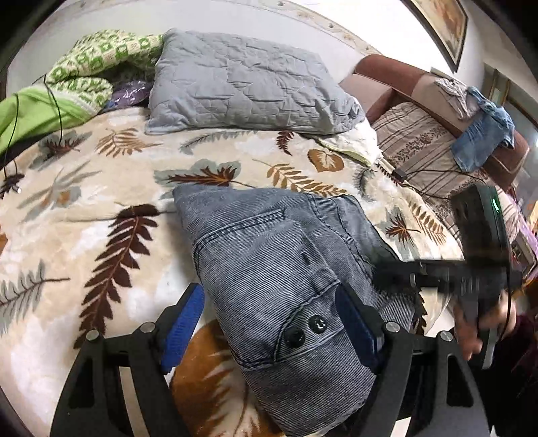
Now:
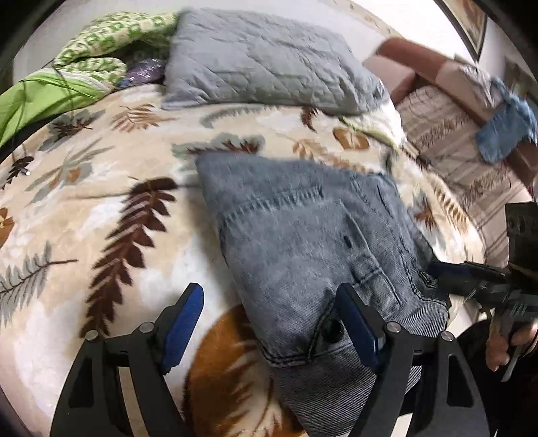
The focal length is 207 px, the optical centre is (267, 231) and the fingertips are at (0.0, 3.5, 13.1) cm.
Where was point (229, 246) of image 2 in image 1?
[202, 267]
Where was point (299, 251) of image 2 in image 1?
[263, 269]
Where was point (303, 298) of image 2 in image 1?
[265, 309]
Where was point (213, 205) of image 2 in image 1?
[188, 231]
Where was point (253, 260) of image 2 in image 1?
[222, 278]
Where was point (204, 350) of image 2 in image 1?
[186, 359]
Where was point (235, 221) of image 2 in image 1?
[206, 245]
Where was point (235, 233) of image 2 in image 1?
[206, 256]
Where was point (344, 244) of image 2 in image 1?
[303, 261]
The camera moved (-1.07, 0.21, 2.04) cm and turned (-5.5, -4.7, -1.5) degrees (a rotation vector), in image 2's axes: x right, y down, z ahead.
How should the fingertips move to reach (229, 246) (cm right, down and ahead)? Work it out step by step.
Same point in image 1: (202, 267)
Lens distortion: small
Corrected for the turn = (202, 267) rotated by (5.5, 4.7, 1.5) degrees = (220, 245)
Disparity in x = 220 − 229 = -9 px, too small to triangulate
Estimated depth ≈ 13.2 cm
Right of the camera = (x − centre x) × depth / focal length = (229 − 267) × 13.2 / 207 = -2.4 cm
Down from the camera = (y − centre y) × depth / focal length = (246 − 231) × 13.2 / 207 = 1.0 cm
From the fingertips = (right, down, depth) − fingertips = (-2.4, 1.0, 13.2) − (0.0, 3.5, 13.1) = (-2.4, -2.5, 0.1) cm
Is that point where the fingertips would close? no
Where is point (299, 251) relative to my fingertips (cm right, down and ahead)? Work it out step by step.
Same point in image 1: (263, 269)
Lens distortion: small
Corrected for the turn = (263, 269) rotated by (5.5, 4.7, 1.5) degrees = (279, 249)
Disparity in x = 279 − 299 = -20 px
Pixels from centre = 279 − 267 = 12 px
Depth = (focal length × move right − pixels from centre × move ahead) / disparity = (207 × (-1.07) − 12 × 2.04) / (-20) = (-221.49 − 24.48) / (-20) = -245.97 / (-20) = 12.3 cm
Right of the camera = (x − centre x) × depth / focal length = (299 − 267) × 12.3 / 207 = 1.9 cm
Down from the camera = (y − centre y) × depth / focal length = (251 − 231) × 12.3 / 207 = 1.2 cm
From the fingertips = (right, down, depth) − fingertips = (1.9, 1.2, 12.3) − (0.0, 3.5, 13.1) = (1.9, -2.3, -0.8) cm
Is that point where the fingertips would close? no
